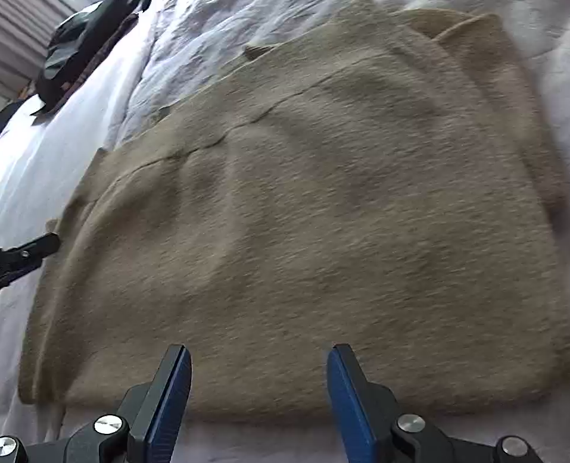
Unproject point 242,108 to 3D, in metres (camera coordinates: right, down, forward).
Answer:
(-0.033, -0.103, 0.291)

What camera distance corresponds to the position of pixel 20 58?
1517 millimetres

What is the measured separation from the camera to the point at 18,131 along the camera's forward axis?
3.370ft

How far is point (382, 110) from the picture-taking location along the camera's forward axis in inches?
8.45

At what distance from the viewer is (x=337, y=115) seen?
0.23 metres

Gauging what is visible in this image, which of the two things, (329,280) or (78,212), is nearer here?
(329,280)

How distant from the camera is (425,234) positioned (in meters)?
0.17

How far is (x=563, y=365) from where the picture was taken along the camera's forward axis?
108 mm

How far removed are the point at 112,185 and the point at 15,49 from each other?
196.6 cm

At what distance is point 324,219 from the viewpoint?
201mm

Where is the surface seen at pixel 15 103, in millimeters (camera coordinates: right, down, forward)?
(-1185, -609, 1250)

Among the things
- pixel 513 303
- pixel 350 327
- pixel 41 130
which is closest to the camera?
pixel 513 303

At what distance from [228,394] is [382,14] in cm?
28.3

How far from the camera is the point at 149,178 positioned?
0.31 m

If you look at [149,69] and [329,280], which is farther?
[149,69]

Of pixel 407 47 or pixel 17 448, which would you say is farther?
pixel 407 47

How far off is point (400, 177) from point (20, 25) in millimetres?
2110

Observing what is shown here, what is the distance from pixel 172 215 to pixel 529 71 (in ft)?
0.89

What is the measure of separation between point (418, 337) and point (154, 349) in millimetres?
166

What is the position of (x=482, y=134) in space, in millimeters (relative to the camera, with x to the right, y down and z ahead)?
(104, -52, 167)

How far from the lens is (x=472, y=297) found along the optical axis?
138mm

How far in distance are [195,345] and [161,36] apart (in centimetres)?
55.4

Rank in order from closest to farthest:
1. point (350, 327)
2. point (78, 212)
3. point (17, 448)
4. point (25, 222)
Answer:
point (17, 448), point (350, 327), point (78, 212), point (25, 222)
